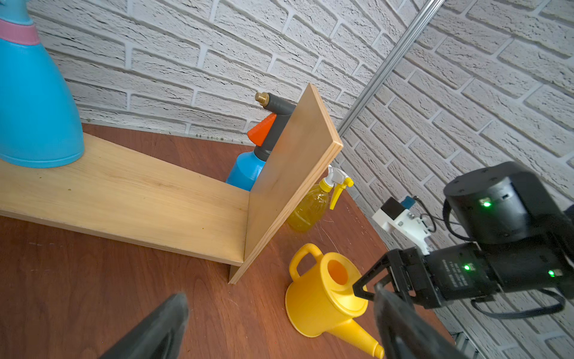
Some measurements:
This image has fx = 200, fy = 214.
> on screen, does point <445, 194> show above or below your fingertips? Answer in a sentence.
Point <445, 194> appears above the fingertips in the image.
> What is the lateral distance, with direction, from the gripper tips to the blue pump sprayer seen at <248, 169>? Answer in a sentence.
The arm's lateral step to align the jaws with the blue pump sprayer seen at <248, 169> is 0.069 m left.
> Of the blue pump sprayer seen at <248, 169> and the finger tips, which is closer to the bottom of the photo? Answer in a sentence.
The finger tips are nearer the bottom of the photo than the blue pump sprayer seen at <248, 169>.
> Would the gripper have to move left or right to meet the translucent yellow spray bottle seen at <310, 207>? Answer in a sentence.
In this image, the translucent yellow spray bottle seen at <310, 207> sits on the gripper's right.
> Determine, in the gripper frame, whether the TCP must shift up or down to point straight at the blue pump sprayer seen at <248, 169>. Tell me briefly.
Go down.
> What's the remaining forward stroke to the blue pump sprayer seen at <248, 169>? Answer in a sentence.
The approach depth from the fingertips to the blue pump sprayer seen at <248, 169> is about 0.320 m.
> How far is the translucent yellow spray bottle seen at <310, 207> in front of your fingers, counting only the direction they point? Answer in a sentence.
The approach depth from the fingertips to the translucent yellow spray bottle seen at <310, 207> is about 0.337 m.
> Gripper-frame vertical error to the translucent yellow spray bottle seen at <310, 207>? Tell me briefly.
Shift 0.168 m down.
